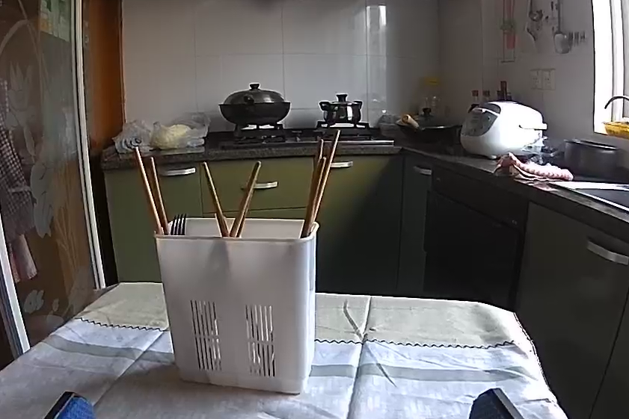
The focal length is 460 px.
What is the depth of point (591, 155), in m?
1.238
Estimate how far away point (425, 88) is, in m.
2.308
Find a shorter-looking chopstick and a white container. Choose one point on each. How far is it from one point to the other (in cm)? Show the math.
Shorter-looking chopstick: at (224, 228), depth ≈ 42.1 cm
White container: at (236, 296), depth ≈ 40.6 cm
Difference across the image ≈ 6.2 cm
Depth difference = 42.1 − 40.6 = 1.5 cm
Straight-line distance = √(difference across the image² + depth difference²) = √(6.2² + 1.5²) = 6.4 cm
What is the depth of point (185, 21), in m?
2.066
